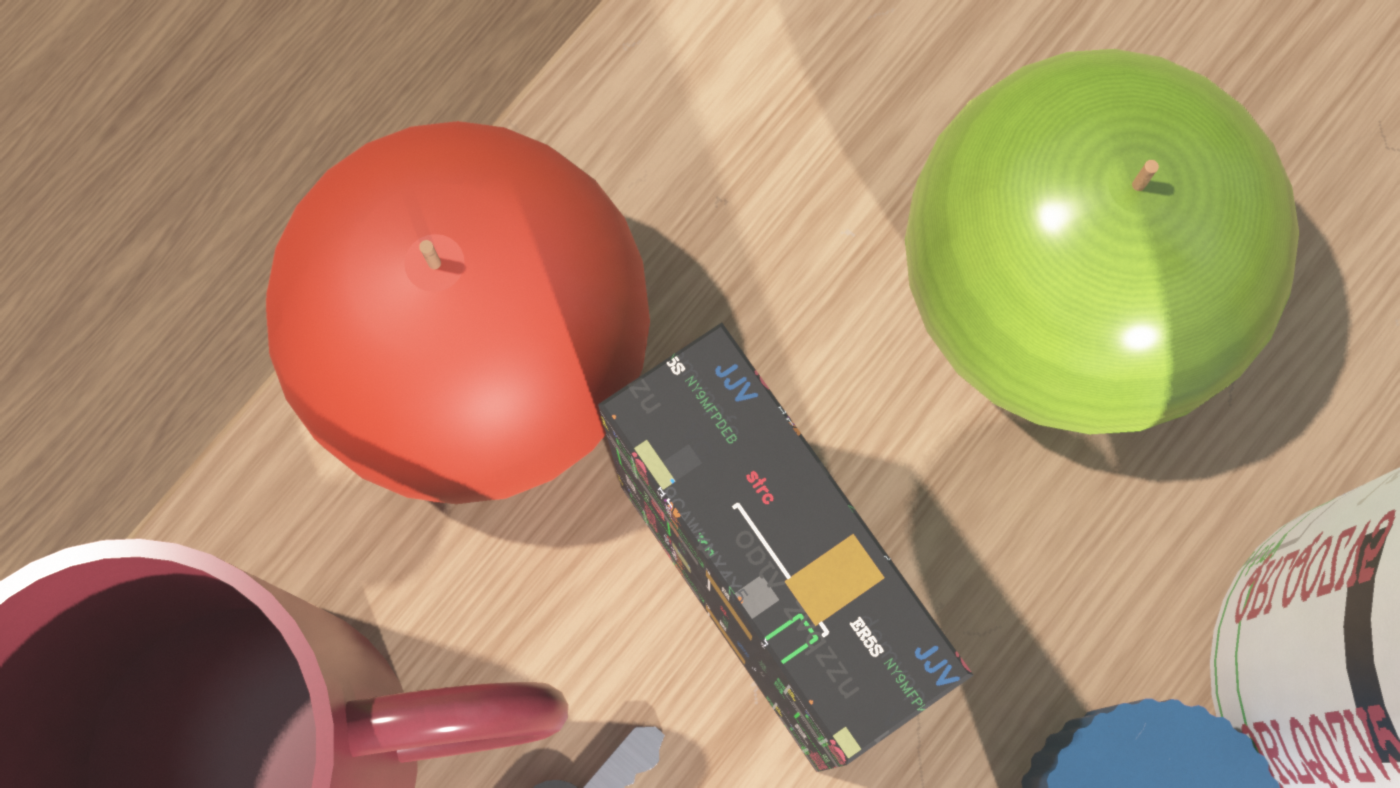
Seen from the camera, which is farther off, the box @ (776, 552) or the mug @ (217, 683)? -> mug
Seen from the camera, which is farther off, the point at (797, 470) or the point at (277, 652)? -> point at (277, 652)
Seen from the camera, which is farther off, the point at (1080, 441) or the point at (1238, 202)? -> point at (1080, 441)
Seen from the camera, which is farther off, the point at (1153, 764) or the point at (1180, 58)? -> point at (1180, 58)
